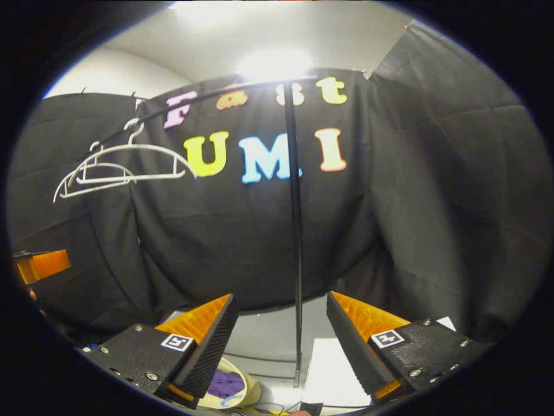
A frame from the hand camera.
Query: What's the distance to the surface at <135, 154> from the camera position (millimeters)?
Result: Approx. 1080 millimetres
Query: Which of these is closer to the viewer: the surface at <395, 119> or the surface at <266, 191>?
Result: The surface at <395, 119>
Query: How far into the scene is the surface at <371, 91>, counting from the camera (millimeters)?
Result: Approx. 902 millimetres
